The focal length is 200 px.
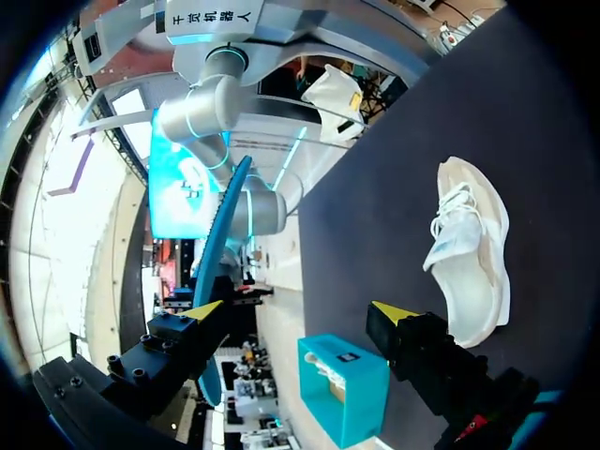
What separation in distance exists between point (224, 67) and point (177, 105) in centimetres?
16.8

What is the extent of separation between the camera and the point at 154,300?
5104 millimetres

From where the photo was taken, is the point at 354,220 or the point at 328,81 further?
the point at 328,81

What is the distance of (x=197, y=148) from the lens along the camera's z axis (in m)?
0.408

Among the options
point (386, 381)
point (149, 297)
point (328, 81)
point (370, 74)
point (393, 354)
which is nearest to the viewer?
point (393, 354)

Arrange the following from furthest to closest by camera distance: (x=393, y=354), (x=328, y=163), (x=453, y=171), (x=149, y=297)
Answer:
(x=149, y=297), (x=328, y=163), (x=453, y=171), (x=393, y=354)

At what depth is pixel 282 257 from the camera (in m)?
4.560

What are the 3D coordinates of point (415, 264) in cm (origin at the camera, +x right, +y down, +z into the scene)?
(25.1, 7.5, 36.6)

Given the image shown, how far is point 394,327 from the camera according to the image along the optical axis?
7.1 cm

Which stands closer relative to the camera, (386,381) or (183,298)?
(183,298)

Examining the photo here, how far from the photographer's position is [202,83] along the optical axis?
31.5 centimetres

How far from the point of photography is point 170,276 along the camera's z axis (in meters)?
5.560

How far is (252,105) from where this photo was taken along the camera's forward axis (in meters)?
1.622

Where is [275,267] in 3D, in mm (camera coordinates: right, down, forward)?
(-602, 1007, 5187)

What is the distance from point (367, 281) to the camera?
1.729ft

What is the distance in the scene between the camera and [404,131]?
1.244 ft

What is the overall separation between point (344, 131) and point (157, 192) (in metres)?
1.518

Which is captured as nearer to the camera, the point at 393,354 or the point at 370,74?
the point at 393,354

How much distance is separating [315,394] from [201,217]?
138.7 centimetres

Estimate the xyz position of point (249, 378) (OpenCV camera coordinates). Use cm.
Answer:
(-170.5, 527.7, 545.5)

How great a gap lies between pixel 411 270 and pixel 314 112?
1.955 m

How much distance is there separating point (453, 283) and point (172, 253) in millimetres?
7133

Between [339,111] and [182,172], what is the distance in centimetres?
131.5
